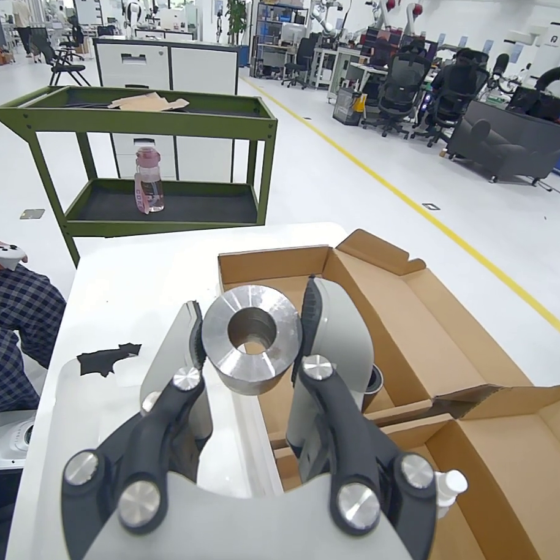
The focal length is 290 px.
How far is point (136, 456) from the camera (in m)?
0.066
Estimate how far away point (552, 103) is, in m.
2.269
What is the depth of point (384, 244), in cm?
56.3
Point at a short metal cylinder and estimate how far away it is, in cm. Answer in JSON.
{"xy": [254, 315], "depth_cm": 11.7}
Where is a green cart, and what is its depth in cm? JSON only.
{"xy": [104, 208], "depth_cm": 106.8}
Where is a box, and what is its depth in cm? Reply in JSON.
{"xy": [551, 544], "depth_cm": 23.6}
